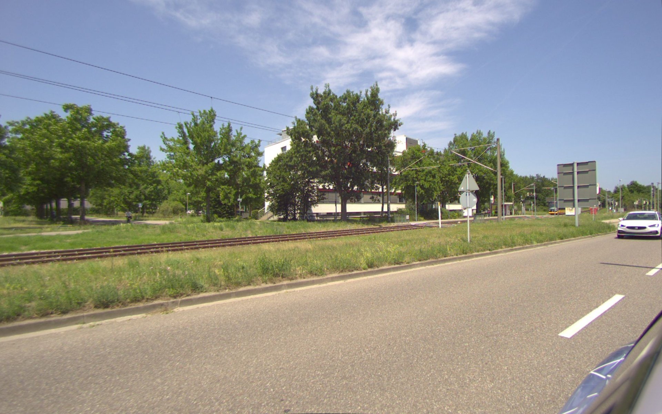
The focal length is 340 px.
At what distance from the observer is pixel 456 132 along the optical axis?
66.2 m

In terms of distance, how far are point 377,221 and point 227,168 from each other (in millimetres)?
15705

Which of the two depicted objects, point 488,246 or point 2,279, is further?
point 488,246

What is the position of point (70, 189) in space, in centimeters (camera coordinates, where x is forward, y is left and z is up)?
(4217, 3159, 162)

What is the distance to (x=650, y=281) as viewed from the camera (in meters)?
6.96

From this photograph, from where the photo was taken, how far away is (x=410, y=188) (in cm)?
4541

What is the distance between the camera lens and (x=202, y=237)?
19.8 metres

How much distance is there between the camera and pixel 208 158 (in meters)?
33.4

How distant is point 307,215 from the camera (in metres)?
45.4

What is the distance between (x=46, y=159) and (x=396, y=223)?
35.5 metres

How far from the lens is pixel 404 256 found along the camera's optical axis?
9.05 meters

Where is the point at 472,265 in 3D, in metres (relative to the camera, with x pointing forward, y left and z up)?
(9.22, -3.94, -1.60)

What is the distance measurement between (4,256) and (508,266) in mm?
17066

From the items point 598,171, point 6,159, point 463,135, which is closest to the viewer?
point 598,171

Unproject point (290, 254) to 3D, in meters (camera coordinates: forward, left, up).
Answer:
(9.35, 0.97, -1.36)

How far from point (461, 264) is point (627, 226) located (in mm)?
15038

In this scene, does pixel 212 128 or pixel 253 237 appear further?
pixel 212 128

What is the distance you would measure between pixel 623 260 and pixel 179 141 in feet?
112

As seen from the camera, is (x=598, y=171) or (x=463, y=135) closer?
(x=598, y=171)

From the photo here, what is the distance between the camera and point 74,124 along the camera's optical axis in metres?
33.0

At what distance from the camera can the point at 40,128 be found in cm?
3242

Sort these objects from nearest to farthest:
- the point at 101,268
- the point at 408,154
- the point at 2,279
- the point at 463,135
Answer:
the point at 2,279 < the point at 101,268 < the point at 408,154 < the point at 463,135

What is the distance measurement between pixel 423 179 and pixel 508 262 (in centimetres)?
3587
